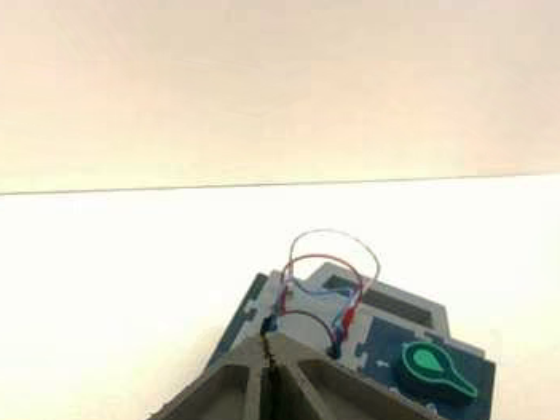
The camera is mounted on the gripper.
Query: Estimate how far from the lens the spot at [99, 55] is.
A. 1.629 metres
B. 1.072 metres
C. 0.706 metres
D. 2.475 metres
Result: C. 0.706 metres
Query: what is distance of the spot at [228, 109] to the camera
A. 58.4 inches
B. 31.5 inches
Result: B. 31.5 inches
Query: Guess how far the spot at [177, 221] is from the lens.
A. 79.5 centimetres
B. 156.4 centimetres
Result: A. 79.5 centimetres
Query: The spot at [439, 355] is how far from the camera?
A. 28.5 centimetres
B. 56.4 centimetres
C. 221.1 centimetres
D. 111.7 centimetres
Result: B. 56.4 centimetres
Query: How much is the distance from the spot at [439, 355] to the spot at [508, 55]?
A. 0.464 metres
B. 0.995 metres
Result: A. 0.464 metres
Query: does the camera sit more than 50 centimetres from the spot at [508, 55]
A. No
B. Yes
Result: B. Yes
